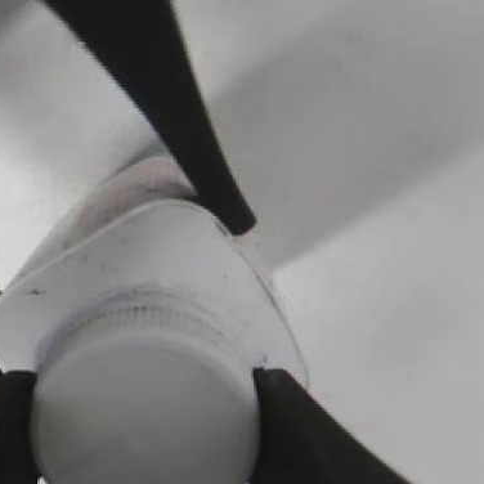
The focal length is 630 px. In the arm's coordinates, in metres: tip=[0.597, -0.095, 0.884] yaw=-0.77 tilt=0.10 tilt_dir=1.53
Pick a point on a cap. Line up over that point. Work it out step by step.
Cap: pixel (143, 431)
Spot straight below the gripper: (146, 418)
Gap right in the image ≈ 0.001 m
Gap up in the image ≈ 0.009 m, after correcting for the viewing angle (in raw pixels, the point is below the landing spot)
Image right, in the arm's axes = (cos(yaw), sin(yaw)) = (cos(-0.77), sin(-0.77)) = (0.718, -0.696)
Image up, in the arm's axes = (-sin(yaw), cos(yaw)) = (0.696, 0.718)
Move = gap right × image right + gap up × image up = 0.001 × (0.718, -0.696) + 0.009 × (0.696, 0.718) = (0.007, 0.006) m
New position = tip + move = (0.597, -0.095) + (0.007, 0.006) = (0.604, -0.089) m
Distance to move = √(0.007² + 0.006²) = 0.009 m
Already lined up (within 0.02 m)? 0.009 < 0.02, so yes
